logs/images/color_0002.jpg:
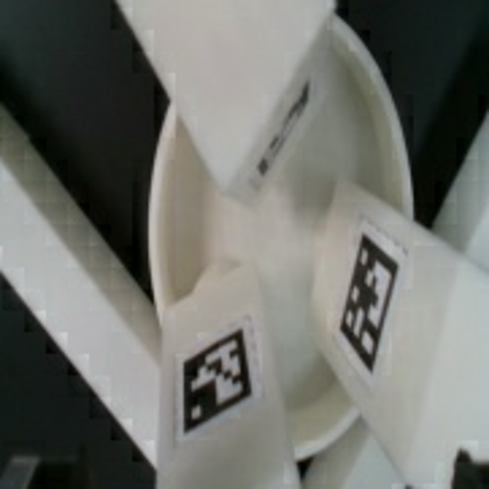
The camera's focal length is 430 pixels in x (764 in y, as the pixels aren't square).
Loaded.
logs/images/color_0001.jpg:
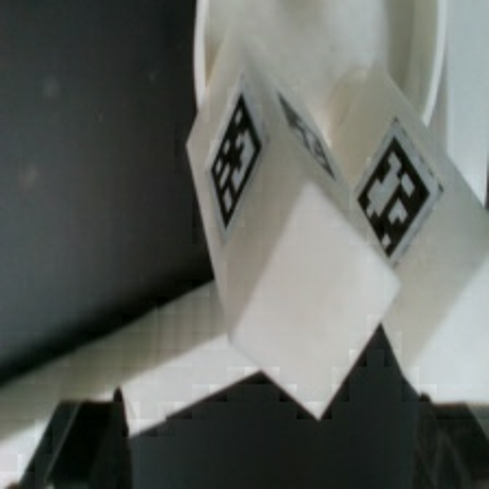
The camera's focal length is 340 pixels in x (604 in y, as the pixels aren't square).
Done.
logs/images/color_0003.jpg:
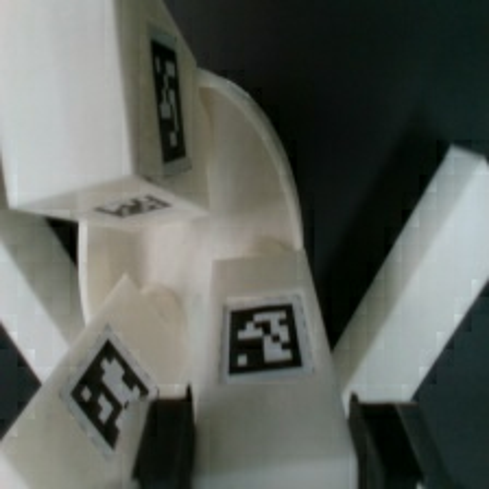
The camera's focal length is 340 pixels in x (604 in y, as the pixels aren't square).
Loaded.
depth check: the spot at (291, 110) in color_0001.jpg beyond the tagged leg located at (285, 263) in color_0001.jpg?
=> yep
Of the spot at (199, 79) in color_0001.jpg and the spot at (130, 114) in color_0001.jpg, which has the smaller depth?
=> the spot at (199, 79) in color_0001.jpg
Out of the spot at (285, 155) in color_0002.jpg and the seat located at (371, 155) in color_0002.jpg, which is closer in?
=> the spot at (285, 155) in color_0002.jpg
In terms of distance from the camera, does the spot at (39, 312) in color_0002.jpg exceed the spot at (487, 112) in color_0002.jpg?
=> nope
